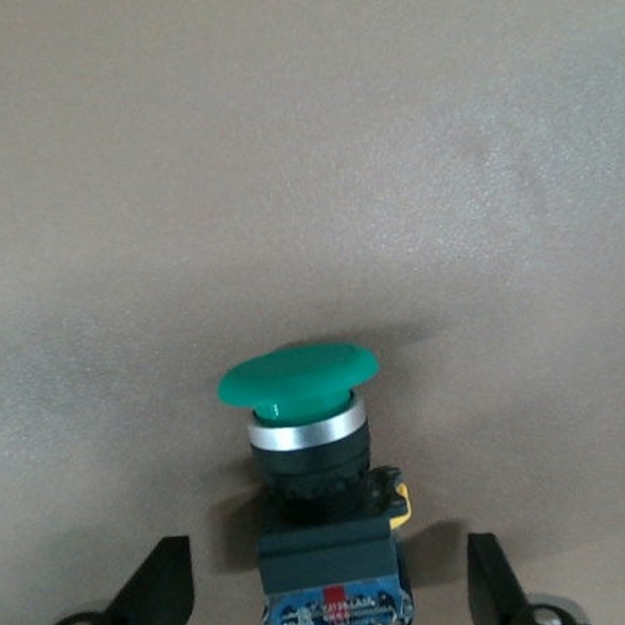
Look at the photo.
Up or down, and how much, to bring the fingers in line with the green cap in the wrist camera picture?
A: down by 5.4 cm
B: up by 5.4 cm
B
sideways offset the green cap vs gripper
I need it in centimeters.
Left by 0.6 cm.
